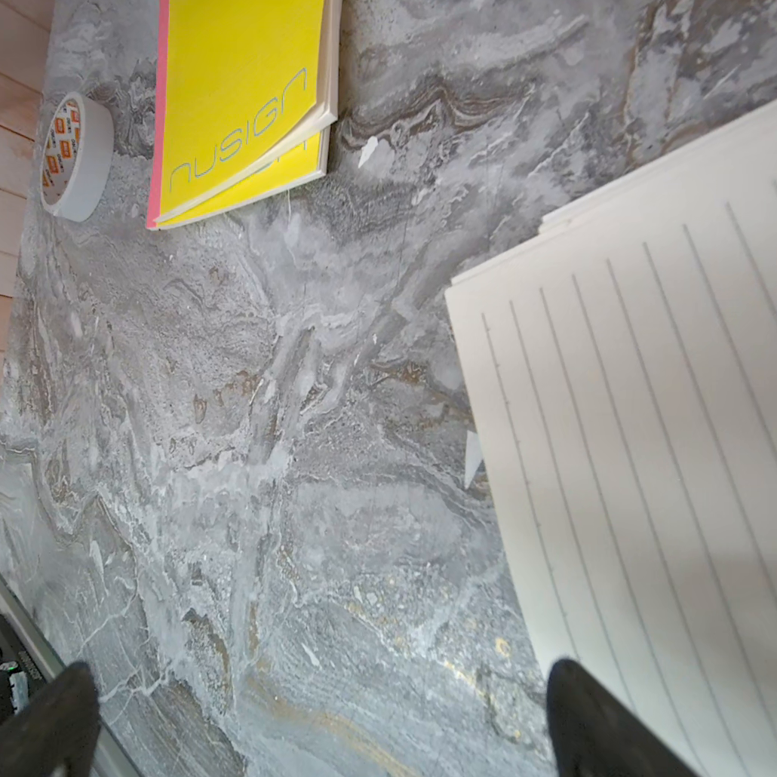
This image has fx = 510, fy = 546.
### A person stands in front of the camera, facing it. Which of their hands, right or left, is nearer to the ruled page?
Left.

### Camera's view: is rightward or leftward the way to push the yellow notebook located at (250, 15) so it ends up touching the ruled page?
Rightward.

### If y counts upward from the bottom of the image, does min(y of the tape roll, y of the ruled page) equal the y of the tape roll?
No.

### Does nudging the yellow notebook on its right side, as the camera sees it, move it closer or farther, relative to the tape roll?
Closer.

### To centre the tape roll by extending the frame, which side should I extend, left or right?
Left.

